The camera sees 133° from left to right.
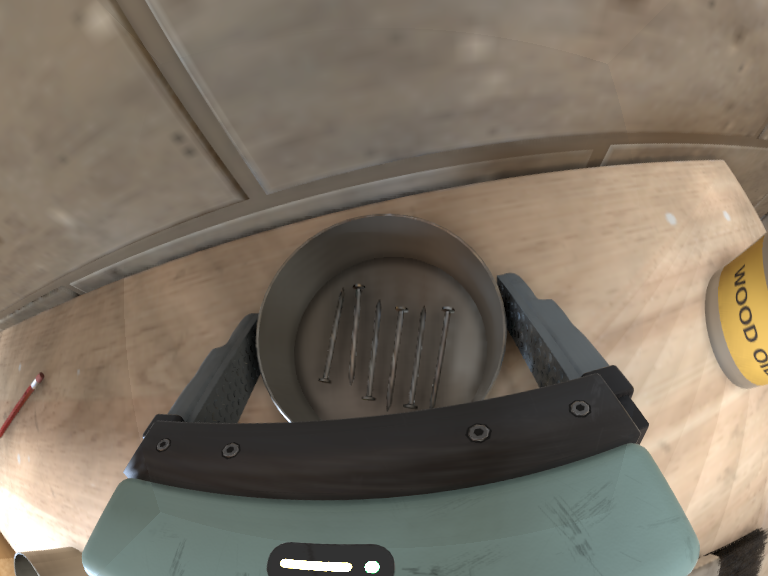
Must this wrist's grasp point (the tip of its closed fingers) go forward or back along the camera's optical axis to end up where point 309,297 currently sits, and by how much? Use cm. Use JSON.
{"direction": "forward", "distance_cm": 2.0}

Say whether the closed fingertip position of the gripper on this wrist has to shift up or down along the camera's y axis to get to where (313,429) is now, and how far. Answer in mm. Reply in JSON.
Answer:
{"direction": "down", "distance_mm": 17}

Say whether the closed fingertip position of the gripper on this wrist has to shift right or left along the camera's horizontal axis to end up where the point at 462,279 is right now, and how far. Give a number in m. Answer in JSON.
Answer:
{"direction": "right", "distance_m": 0.041}

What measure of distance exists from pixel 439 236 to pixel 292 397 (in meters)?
0.097

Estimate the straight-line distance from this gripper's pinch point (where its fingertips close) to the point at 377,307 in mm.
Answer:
11

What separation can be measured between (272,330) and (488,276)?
96mm

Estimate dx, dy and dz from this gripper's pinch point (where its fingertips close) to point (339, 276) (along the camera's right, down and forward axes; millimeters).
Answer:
(-22, -18, 26)

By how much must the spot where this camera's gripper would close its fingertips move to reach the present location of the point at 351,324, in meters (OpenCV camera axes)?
(-0.014, 0.007, 0.015)

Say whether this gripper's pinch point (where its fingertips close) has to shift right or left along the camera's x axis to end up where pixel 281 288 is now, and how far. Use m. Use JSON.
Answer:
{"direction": "left", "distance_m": 0.044}

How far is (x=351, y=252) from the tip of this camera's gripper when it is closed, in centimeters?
3.7

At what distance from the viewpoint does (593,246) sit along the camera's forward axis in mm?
165

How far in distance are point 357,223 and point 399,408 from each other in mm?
88

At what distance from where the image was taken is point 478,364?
0.150 m

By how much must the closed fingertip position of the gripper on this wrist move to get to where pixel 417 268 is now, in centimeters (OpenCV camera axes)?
(2.0, -2.2, 2.2)

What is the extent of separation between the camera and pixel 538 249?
0.556ft

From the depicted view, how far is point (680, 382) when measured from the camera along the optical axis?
127 mm

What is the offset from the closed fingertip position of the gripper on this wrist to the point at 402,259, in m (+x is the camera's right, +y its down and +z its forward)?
(0.012, -0.027, 0.025)

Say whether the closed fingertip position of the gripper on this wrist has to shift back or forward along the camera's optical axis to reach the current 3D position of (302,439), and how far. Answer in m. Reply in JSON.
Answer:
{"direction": "back", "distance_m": 0.092}

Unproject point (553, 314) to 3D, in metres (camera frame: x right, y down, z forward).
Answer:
(0.059, 0.009, 0.105)

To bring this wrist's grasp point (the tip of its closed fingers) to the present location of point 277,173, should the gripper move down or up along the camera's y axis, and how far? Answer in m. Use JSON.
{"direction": "up", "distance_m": 0.073}
